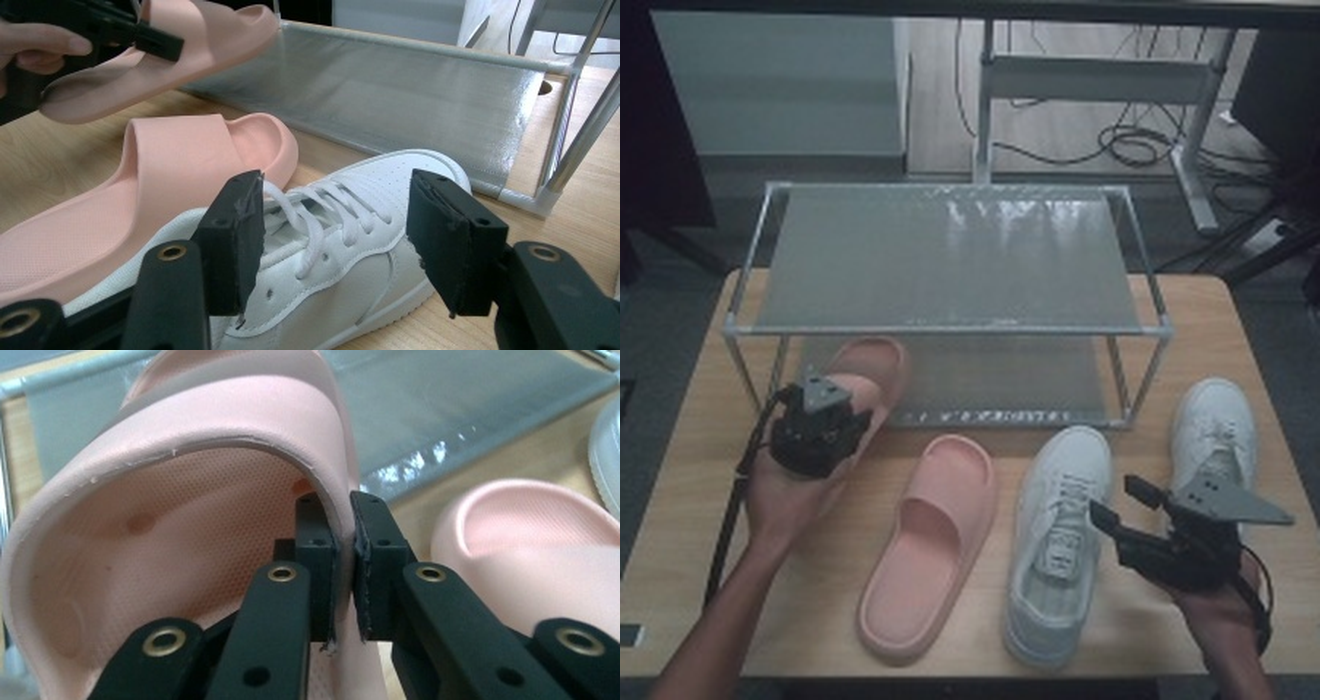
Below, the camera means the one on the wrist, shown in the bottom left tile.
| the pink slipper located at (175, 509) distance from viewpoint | 5.8 in |
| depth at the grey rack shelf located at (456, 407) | 10.8 in |
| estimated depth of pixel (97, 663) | 4.7 in |
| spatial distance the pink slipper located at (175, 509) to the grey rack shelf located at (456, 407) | 9.1 in |
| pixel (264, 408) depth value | 3.7 in |
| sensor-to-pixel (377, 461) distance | 9.6 in |
